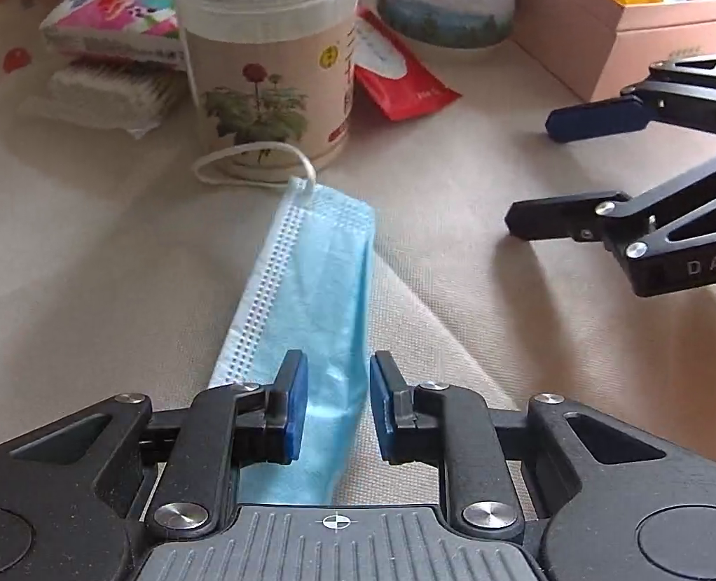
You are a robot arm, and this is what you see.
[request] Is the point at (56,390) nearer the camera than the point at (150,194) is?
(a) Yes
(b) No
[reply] a
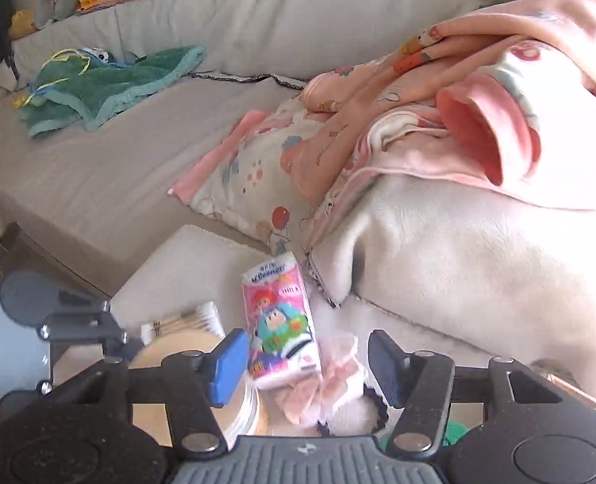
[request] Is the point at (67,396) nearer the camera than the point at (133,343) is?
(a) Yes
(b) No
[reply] a
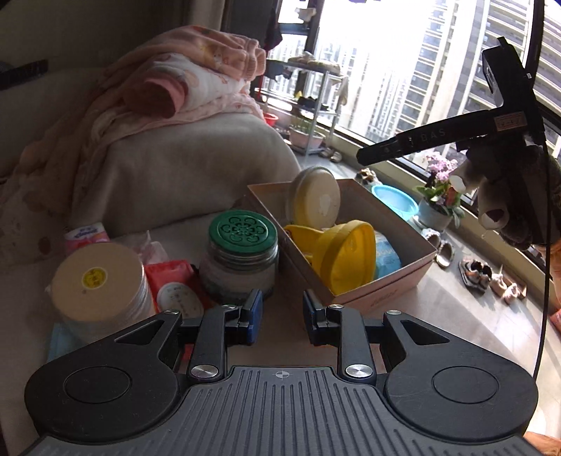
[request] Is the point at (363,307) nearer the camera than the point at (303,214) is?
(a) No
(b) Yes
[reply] b
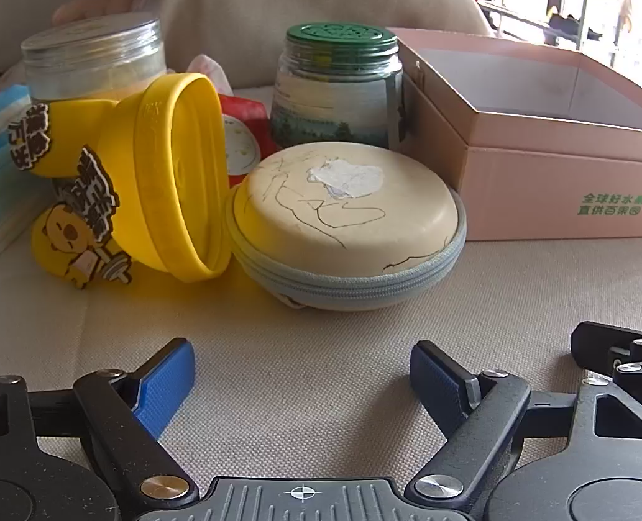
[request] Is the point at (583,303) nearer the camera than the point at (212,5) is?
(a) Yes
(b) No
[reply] a
